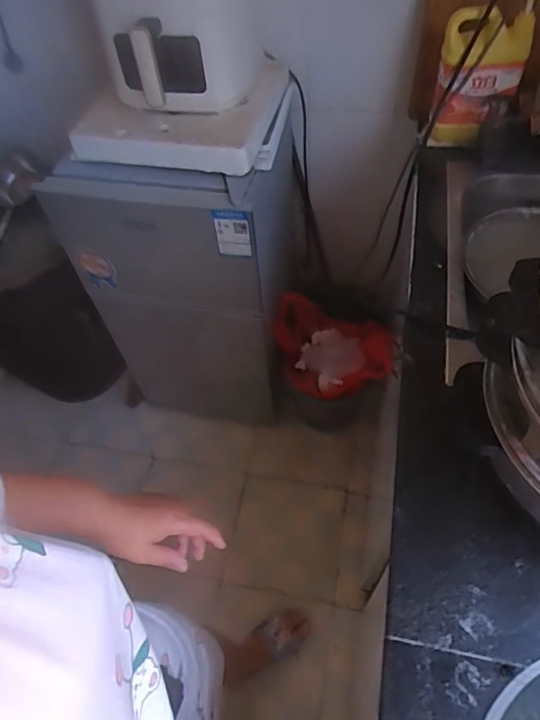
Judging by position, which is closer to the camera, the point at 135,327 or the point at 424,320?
the point at 424,320

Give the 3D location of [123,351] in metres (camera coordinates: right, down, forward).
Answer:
(-0.409, -0.025, 1.354)

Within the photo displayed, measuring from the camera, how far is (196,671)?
677 millimetres

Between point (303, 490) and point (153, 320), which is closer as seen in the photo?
point (153, 320)

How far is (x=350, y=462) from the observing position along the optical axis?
4.477 feet

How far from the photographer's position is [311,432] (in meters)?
1.417

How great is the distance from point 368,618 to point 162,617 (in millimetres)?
719

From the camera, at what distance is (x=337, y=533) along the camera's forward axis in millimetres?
1320

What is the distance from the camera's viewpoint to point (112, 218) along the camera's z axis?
926 mm

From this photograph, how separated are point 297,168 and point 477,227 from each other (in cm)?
55.1

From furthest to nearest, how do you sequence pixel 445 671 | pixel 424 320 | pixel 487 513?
pixel 424 320, pixel 487 513, pixel 445 671

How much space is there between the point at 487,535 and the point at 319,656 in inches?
31.65

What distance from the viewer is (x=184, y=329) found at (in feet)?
4.031

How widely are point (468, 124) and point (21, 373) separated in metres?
1.373

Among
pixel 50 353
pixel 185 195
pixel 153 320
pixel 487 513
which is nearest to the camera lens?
pixel 487 513

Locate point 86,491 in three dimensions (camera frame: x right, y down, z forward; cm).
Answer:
(-17.9, 12.9, 47.7)

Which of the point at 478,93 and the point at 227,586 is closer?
the point at 478,93

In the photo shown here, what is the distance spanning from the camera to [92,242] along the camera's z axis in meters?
0.992

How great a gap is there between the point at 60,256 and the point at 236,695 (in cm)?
110.3

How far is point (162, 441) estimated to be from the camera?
5.064 ft

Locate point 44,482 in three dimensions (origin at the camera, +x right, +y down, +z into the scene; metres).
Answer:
(-0.215, 0.116, 0.463)

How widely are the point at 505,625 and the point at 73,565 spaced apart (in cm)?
44.9

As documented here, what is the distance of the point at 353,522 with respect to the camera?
1.315 metres
